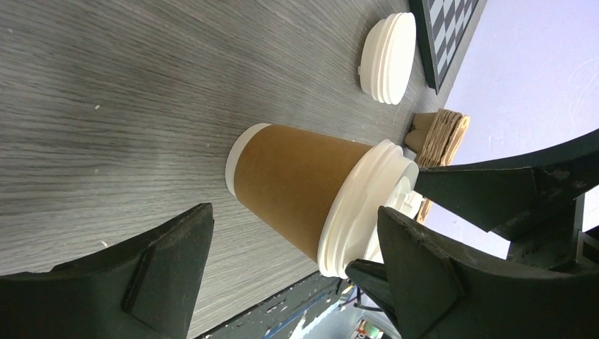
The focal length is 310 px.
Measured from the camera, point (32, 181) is 12 centimetres away.
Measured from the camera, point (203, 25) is 16 centimetres away.
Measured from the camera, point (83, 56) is 12 centimetres away.
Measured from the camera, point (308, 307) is 46 centimetres away.
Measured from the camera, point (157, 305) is 9 centimetres away.
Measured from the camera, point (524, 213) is 18 centimetres away.
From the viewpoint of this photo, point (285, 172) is 18 centimetres away.
